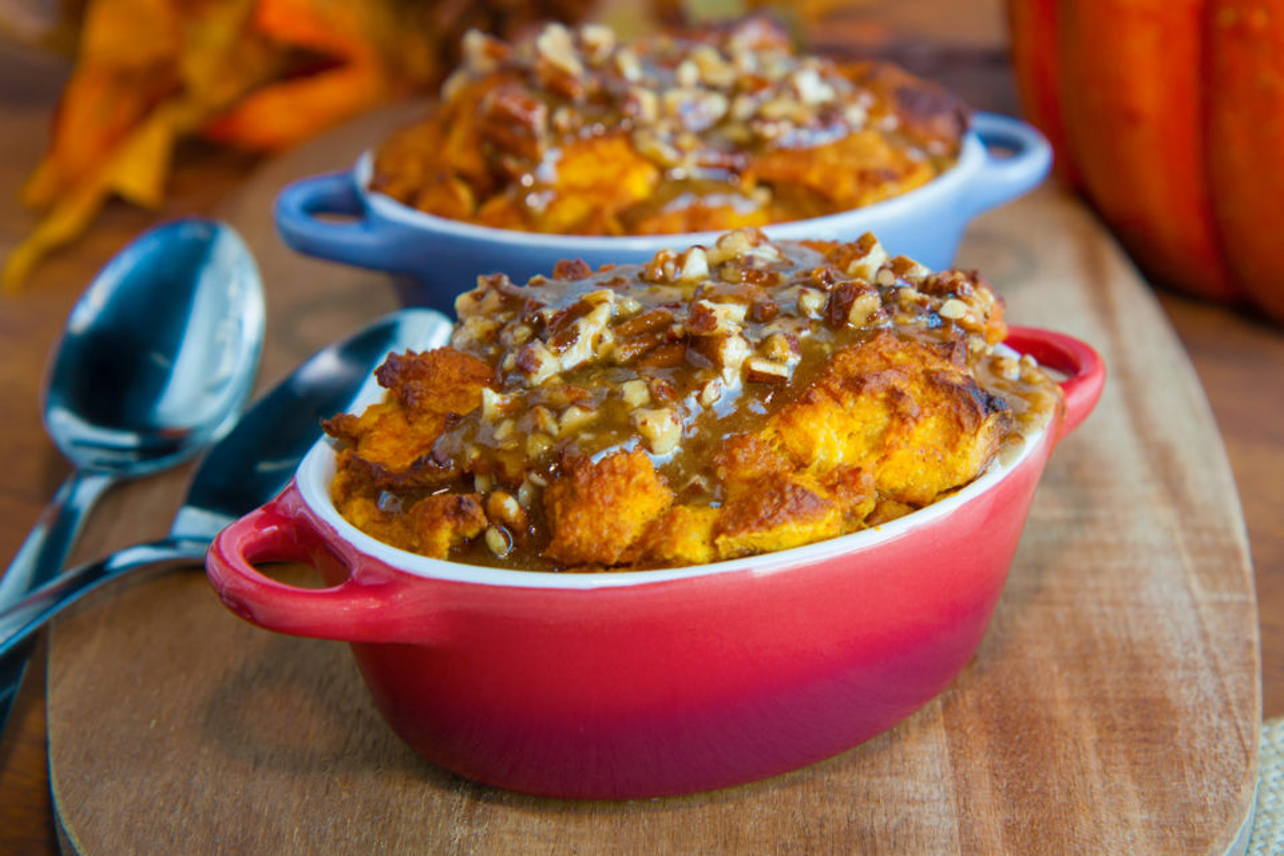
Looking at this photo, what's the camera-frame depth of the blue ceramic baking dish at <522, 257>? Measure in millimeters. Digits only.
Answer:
393
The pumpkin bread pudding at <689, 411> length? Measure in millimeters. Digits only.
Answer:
107
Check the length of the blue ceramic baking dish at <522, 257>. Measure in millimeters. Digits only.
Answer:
168
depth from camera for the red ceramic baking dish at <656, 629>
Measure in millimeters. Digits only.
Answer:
271
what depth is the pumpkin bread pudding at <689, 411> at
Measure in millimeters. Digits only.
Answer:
285
